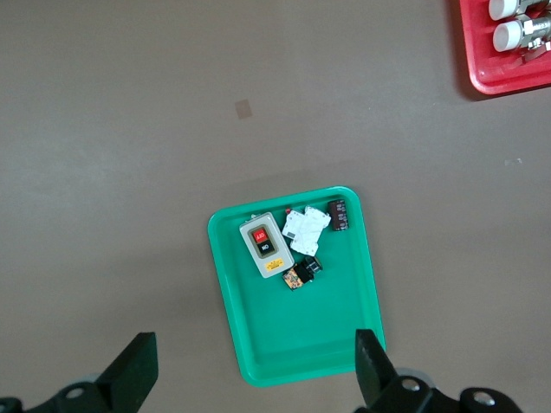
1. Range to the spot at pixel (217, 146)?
586 mm
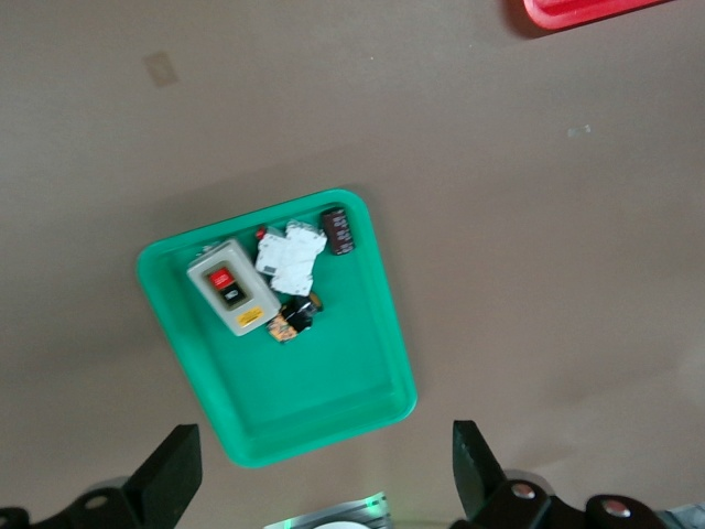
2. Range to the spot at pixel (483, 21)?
456 mm
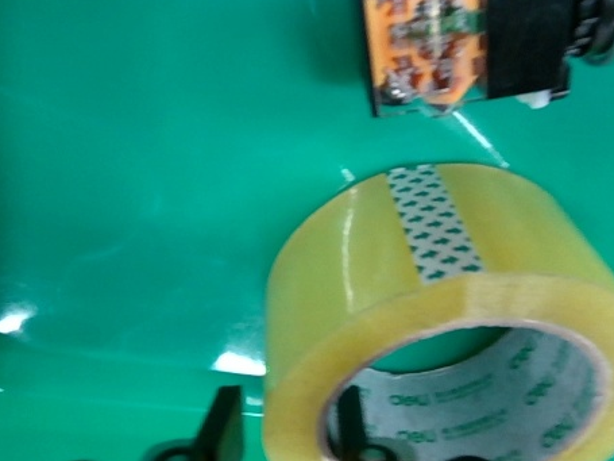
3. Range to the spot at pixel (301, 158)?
147 mm
